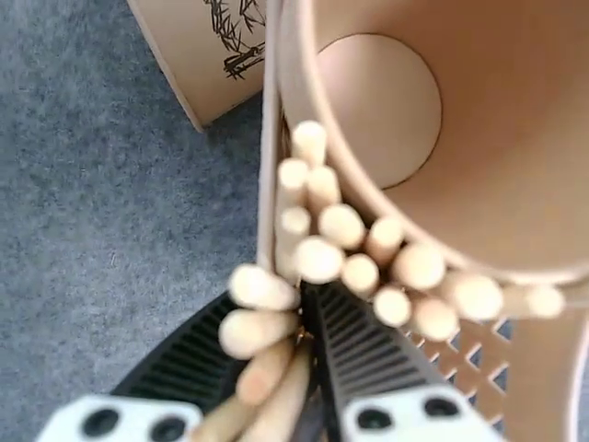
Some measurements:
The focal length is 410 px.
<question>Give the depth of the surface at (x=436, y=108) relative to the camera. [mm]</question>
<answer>207 mm.</answer>
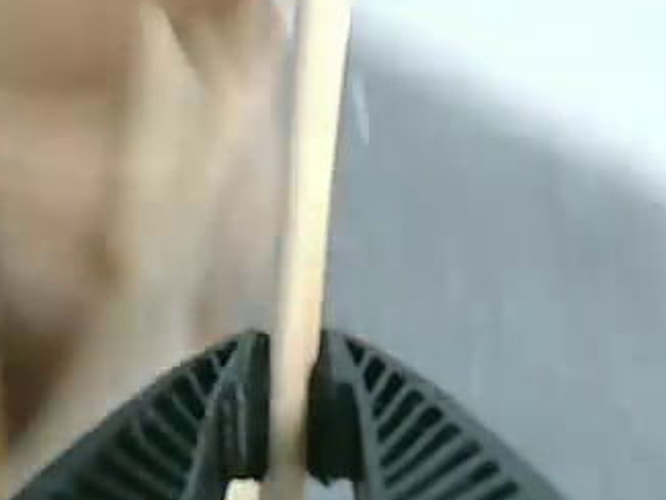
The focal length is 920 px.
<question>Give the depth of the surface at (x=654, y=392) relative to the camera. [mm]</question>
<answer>356 mm.</answer>
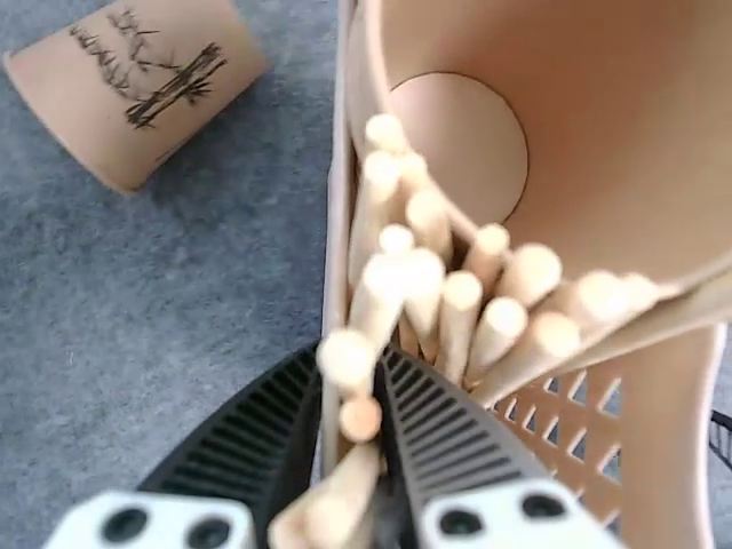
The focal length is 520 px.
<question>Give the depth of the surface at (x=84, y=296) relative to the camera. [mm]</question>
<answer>273 mm.</answer>
